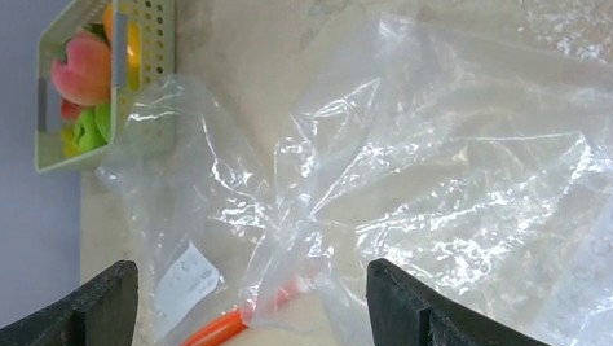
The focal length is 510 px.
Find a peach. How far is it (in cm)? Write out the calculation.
Pixel: (82, 68)
Edges: (81, 31), (81, 105)
Span in the image = 105 - 31 = 74 px
True span: about 8.6 cm
Depth = focal length * true span / span in the image = 510 * 8.6 / 74 = 59.3 cm
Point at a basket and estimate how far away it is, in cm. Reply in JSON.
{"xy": [141, 0], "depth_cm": 56.6}
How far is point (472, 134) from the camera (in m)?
0.311
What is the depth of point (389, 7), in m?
0.360
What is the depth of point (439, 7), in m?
0.329
